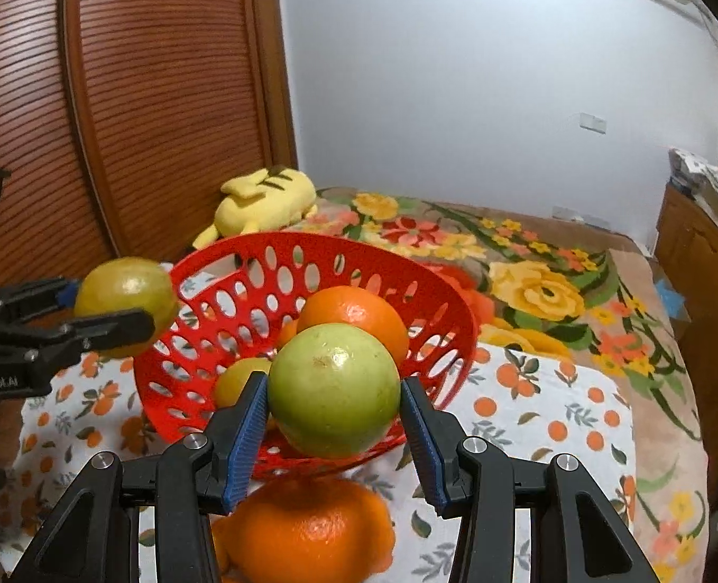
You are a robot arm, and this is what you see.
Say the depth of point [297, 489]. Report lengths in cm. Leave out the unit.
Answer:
14.0
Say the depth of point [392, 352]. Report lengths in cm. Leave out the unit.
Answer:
22.4
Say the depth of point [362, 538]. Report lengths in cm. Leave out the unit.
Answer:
12.3
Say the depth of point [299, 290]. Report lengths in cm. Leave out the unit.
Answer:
32.3
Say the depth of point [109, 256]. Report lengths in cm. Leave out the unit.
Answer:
71.9
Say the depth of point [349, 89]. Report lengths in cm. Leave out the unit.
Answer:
181.7
